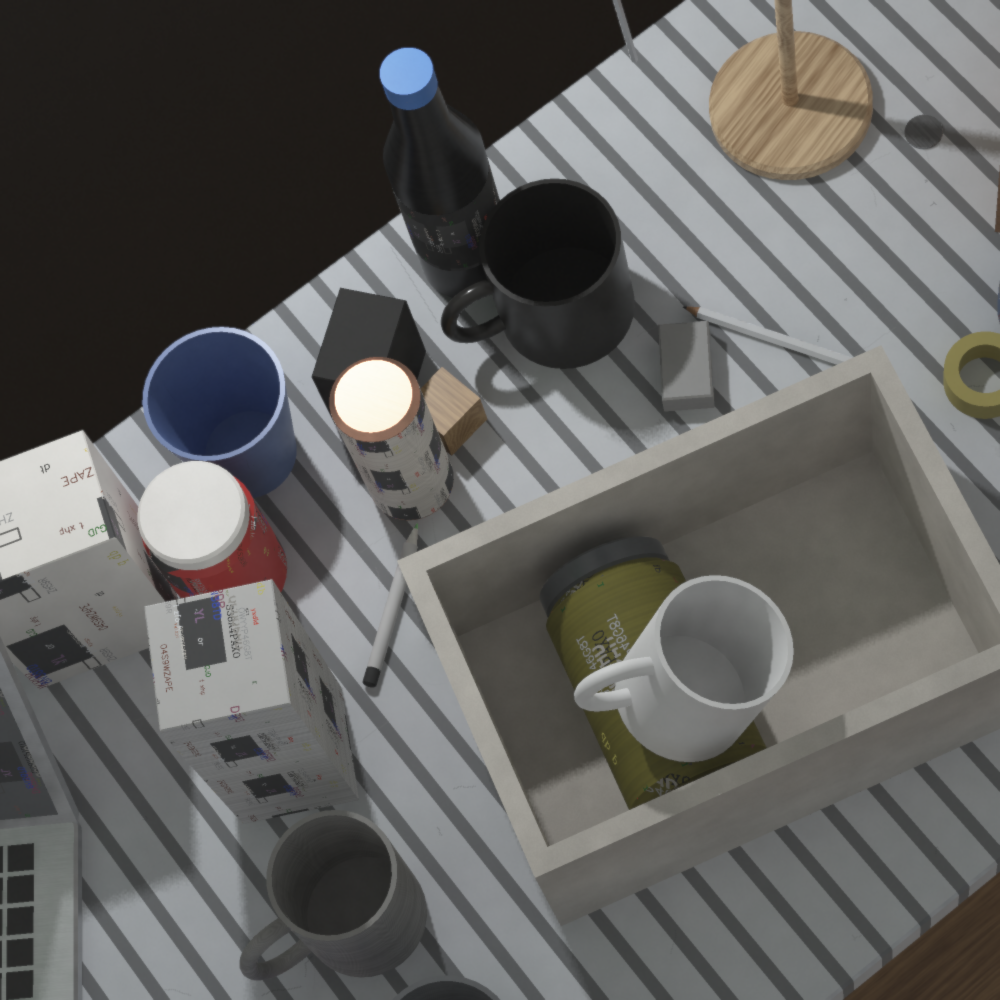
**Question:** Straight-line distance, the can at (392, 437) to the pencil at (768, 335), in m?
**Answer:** 0.3 metres

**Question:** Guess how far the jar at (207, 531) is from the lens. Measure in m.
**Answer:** 1.5 metres

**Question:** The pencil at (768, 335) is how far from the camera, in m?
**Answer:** 1.6 metres

